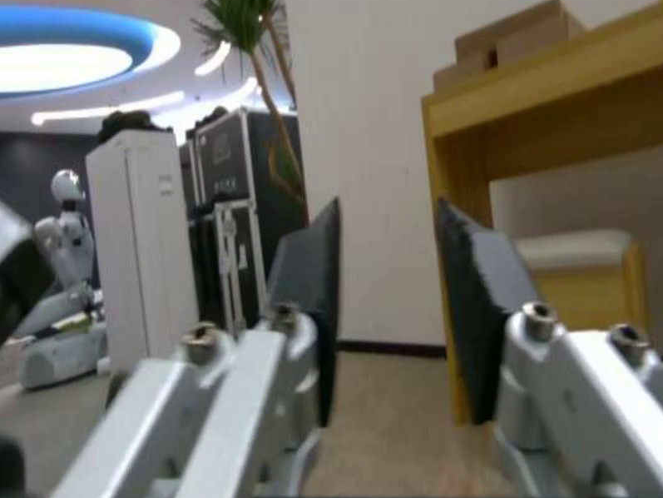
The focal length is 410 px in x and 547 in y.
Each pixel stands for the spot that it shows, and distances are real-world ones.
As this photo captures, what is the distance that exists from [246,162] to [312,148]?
2.875 feet

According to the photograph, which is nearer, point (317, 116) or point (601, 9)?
point (601, 9)

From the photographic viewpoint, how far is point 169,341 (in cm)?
225.2

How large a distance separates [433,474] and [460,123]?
729 millimetres

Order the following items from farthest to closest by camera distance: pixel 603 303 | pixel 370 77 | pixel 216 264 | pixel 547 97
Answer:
pixel 216 264
pixel 370 77
pixel 547 97
pixel 603 303

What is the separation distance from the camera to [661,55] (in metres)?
0.873

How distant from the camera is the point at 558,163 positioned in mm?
1320

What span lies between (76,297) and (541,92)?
325.8 centimetres

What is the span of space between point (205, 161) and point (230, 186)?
30.3 cm

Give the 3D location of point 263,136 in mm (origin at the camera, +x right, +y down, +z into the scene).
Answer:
(-498, -627, 3041)

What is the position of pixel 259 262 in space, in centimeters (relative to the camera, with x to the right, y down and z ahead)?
(-47.3, 6.7, 277.5)

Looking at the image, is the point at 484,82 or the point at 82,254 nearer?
the point at 484,82

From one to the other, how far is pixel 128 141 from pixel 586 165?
2.094m

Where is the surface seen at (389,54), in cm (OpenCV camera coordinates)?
(26.7, -66.5, 182.7)

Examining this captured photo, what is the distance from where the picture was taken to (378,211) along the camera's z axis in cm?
198.0

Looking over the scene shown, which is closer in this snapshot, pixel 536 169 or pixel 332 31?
pixel 536 169

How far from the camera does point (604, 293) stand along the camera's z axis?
29.61 inches

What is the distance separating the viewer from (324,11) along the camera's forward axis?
81.66 inches

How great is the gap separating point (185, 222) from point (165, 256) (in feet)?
0.612

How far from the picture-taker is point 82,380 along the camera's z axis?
300.8 centimetres

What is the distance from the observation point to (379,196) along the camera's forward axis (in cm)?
196.4

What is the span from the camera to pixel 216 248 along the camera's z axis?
267.6 centimetres

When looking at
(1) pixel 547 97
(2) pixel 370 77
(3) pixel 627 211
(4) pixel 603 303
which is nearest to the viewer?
(4) pixel 603 303
